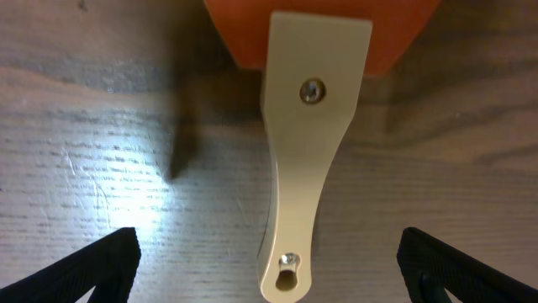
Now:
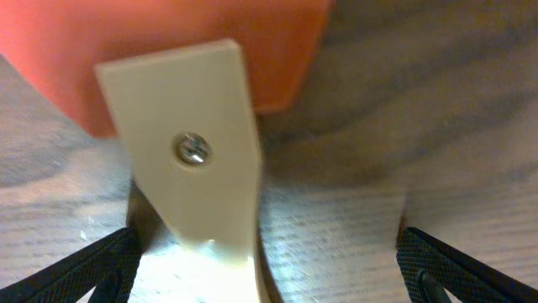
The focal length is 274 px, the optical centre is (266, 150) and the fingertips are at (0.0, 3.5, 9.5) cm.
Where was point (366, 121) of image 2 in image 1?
[410, 103]
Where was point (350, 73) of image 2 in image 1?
[412, 66]
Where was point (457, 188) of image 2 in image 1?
[449, 162]
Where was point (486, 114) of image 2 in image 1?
[481, 116]
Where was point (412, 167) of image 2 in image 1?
[428, 142]
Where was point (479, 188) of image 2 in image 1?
[460, 164]
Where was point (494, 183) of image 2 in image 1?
[469, 163]
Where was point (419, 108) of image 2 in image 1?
[445, 101]
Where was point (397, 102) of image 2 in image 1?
[434, 94]
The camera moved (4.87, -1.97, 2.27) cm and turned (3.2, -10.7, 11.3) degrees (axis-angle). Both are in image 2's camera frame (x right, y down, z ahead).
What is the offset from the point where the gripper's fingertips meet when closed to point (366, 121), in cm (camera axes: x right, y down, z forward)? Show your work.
Match in image 1: (410, 103)
Lens distortion: small
Without the rotation = (410, 103) rotated by (-3.2, 10.7, -11.3) degrees = (468, 78)
Shift in x = 468 - 366 = 102 px
Pixels from centre = 468 - 266 = 202 px
Depth = (focal length * move right - pixels from centre * move ahead) / shift = (274 * 4.87 - 202 * 2.27) / 102 = (1334.38 - 458.54) / 102 = 875.84 / 102 = 8.6 cm
Right of the camera = (x - centre x) * depth / focal length = (366 - 266) * 8.6 / 274 = 3.1 cm
Down from the camera = (y - centre y) * depth / focal length = (121 - 150) * 8.6 / 274 = -0.9 cm
Offset = (right, down, depth) - fingertips = (3.1, -0.9, 8.6) - (0.0, 3.5, 9.5) = (3.1, -4.4, -0.9) cm
Would closing now pinch that exact spot? no
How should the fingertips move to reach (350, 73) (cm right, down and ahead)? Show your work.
Match in image 1: (412, 66)
Lens distortion: small
Without the rotation = (412, 66) rotated by (-3.2, 10.7, -11.3) degrees = (461, 38)
Shift in x = 461 - 350 = 111 px
Pixels from centre = 461 - 266 = 195 px
Depth = (focal length * move right - pixels from centre * move ahead) / shift = (274 * 4.87 - 195 * 2.27) / 111 = (1334.38 - 442.65) / 111 = 891.73 / 111 = 8.0 cm
Right of the camera = (x - centre x) * depth / focal length = (350 - 266) * 8.0 / 274 = 2.5 cm
Down from the camera = (y - centre y) * depth / focal length = (73 - 150) * 8.0 / 274 = -2.2 cm
Offset = (right, down, depth) - fingertips = (2.5, -2.2, 8.0) - (0.0, 3.5, 9.5) = (2.5, -5.7, -1.5) cm
Would closing now pinch that exact spot? no
